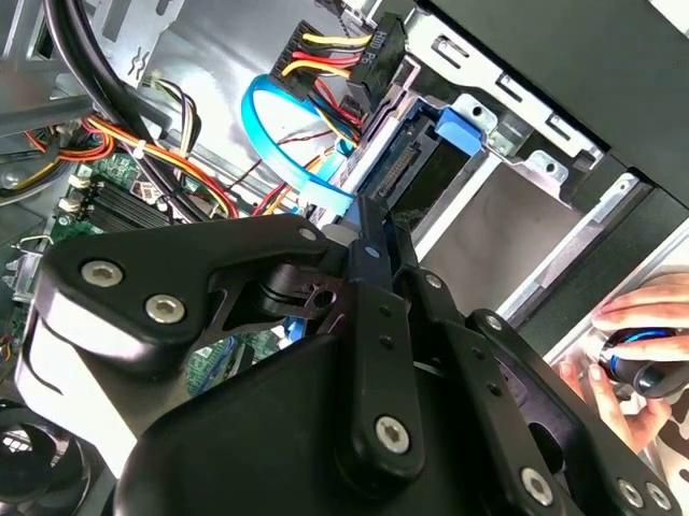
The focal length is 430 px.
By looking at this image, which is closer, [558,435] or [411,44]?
[558,435]

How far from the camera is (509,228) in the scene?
9.19 inches

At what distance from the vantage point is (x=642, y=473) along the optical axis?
83 millimetres

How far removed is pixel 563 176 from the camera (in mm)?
159

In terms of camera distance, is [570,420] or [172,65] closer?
[570,420]

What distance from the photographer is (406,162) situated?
0.164 metres

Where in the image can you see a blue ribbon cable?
[268, 146]

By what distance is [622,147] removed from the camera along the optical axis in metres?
0.141

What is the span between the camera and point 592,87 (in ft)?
0.436

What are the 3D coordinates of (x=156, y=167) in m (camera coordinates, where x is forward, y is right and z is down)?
(0.232, -0.102, -0.048)

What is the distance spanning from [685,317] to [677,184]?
0.773 ft

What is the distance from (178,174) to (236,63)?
0.094m

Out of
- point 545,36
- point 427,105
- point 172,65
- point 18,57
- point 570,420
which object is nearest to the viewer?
point 570,420

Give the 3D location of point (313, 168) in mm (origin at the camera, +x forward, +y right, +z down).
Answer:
(247, -17, -51)

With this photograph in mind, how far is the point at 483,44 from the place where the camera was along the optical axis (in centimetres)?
12.9

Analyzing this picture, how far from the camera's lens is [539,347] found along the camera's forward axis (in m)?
0.173

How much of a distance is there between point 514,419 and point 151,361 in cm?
6.4

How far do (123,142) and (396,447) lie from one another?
0.204 meters
